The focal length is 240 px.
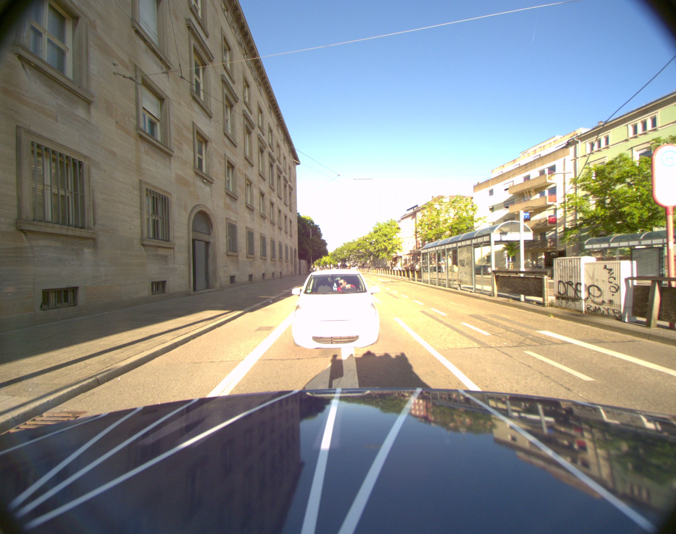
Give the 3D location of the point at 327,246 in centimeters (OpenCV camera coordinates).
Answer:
(-340, -690, 7055)

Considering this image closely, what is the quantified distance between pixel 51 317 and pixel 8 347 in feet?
5.21

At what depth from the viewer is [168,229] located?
404 inches

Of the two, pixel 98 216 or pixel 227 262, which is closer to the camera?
pixel 98 216

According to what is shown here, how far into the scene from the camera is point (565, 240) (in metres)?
24.3

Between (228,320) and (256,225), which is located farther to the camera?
(256,225)

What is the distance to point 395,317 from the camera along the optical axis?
755 centimetres

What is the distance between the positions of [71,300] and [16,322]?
130 centimetres

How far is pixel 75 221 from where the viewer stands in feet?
22.1

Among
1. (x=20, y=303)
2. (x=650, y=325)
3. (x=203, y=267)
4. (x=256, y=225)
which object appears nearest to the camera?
(x=650, y=325)

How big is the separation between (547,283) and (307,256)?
156 feet

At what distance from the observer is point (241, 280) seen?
1764cm

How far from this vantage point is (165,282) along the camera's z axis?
33.1 ft

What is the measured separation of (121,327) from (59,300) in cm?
174

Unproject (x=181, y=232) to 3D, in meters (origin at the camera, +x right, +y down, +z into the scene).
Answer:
(-7.40, -1.75, 11.12)

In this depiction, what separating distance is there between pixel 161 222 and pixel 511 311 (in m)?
13.8

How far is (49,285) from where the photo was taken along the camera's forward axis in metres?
6.08

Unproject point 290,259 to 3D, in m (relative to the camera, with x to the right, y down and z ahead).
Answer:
(-7.22, -1.51, 35.19)

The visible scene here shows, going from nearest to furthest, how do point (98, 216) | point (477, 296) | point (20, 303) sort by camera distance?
point (20, 303) → point (98, 216) → point (477, 296)

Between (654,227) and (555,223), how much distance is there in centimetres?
1096

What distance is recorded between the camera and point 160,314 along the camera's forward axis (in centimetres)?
803

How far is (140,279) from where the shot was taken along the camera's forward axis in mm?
8860

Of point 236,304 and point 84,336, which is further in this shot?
point 236,304
